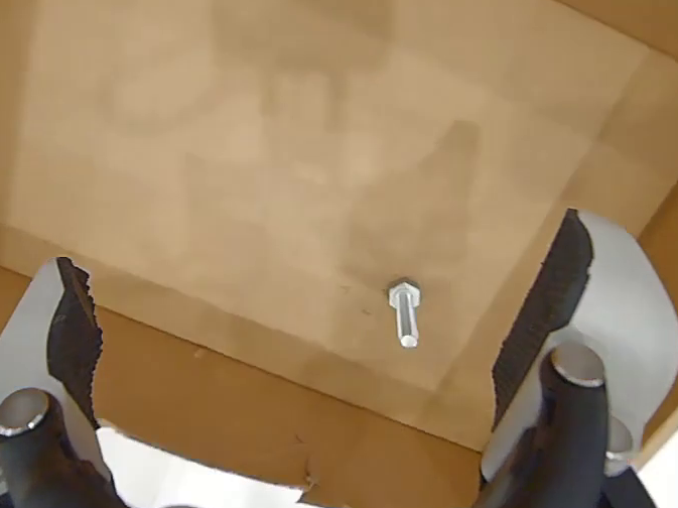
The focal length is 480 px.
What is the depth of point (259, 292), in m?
0.228
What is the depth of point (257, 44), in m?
0.187
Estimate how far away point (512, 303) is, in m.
0.215
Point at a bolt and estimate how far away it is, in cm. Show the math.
Pixel: (403, 311)
Endpoints: (403, 280), (403, 347)
Span in pixels = 347 - 280 = 67 px
True span ~ 2.9 cm
Depth = focal length * true span / span in pixels = 480 * 2.9 / 67 = 20.8 cm
